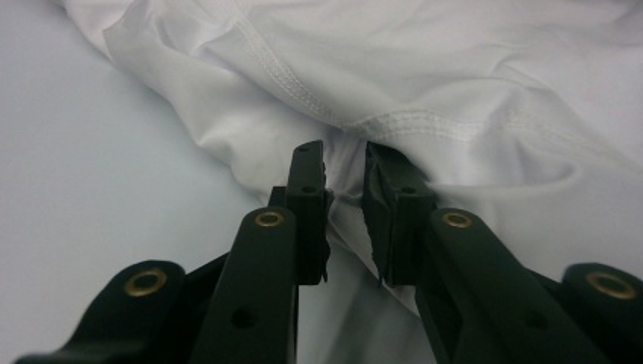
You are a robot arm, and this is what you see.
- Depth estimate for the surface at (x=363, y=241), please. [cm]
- about 9.9 cm
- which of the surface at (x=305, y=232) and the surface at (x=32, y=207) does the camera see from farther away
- the surface at (x=32, y=207)
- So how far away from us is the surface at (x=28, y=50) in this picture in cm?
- about 16.8 cm
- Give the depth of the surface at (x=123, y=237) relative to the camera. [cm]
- about 11.7 cm
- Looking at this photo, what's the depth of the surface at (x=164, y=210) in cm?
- about 12.0 cm
